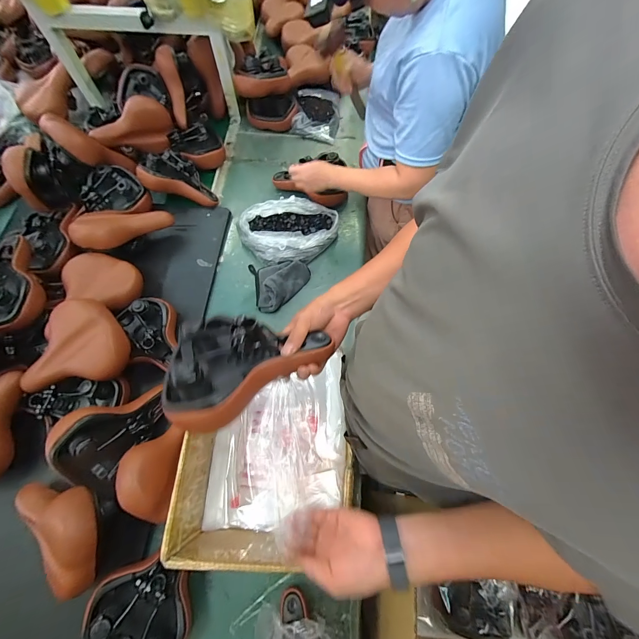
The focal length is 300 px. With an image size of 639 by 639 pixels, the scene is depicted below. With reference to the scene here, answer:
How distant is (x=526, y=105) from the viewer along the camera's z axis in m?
0.202

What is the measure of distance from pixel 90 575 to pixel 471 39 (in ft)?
3.795

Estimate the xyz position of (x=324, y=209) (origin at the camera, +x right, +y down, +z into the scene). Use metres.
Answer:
(0.015, -0.341, 0.933)

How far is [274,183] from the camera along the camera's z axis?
3.329ft

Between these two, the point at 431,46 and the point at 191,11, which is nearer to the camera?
the point at 431,46

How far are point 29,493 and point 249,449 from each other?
1.453 feet

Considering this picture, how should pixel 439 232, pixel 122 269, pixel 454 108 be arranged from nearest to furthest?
pixel 439 232, pixel 454 108, pixel 122 269

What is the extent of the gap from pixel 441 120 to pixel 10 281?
1.043 meters

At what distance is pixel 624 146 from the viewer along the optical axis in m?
0.141

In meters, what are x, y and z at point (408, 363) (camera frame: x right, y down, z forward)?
(0.088, 0.043, 0.295)

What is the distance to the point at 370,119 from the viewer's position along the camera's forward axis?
79.7 centimetres

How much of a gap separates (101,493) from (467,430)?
72.4 cm

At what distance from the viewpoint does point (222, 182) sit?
105.4 centimetres

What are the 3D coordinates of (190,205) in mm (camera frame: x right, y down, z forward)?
(-423, -373, 986)

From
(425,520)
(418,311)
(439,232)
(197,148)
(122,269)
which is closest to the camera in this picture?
(439,232)

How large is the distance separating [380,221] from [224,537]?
954mm

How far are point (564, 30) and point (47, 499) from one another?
0.975m

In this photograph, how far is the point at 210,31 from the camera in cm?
92.4

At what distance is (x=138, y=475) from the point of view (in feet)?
1.896

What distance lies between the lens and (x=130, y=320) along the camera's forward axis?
767 mm

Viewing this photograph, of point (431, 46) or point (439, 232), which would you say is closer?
point (439, 232)

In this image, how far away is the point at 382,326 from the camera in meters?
0.357

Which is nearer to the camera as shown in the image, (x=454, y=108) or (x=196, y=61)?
(x=454, y=108)
